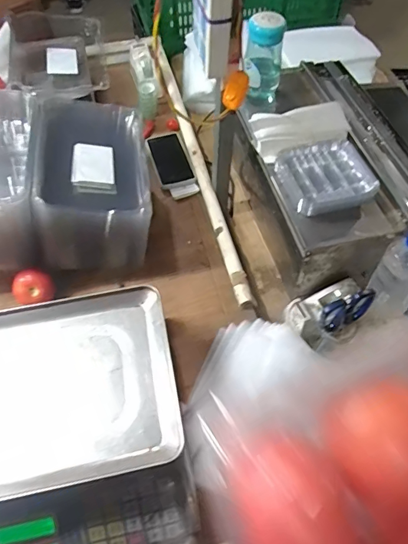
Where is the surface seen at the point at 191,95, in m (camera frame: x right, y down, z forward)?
(-0.031, -0.451, 1.089)

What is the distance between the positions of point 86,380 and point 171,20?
1044mm

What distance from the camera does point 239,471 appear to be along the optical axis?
22.5cm

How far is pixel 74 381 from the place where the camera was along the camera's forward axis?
0.56 meters

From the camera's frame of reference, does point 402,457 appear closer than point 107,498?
Yes

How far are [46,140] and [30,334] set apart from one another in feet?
1.23

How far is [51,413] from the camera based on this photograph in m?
0.53

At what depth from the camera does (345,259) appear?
0.73 m

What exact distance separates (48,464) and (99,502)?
7.4 cm

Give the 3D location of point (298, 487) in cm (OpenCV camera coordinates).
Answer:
(4.7, 10.8, 21.8)

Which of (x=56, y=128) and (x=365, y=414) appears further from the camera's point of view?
(x=56, y=128)

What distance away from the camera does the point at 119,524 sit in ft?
1.67

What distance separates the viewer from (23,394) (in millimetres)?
548

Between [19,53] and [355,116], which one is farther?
[19,53]

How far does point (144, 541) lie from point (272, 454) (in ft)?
1.25

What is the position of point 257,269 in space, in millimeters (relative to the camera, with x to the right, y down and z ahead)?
(107, -6, 856)

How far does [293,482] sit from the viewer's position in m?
0.22

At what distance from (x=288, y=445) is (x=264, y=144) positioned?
0.62 m

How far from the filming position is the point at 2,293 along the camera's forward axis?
784 millimetres

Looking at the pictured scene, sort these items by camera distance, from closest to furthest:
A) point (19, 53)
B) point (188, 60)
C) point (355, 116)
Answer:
point (355, 116), point (19, 53), point (188, 60)

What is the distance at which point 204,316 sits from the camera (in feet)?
2.39

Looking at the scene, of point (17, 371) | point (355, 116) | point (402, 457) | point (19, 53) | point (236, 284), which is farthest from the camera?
point (19, 53)

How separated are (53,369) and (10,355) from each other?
6.6cm
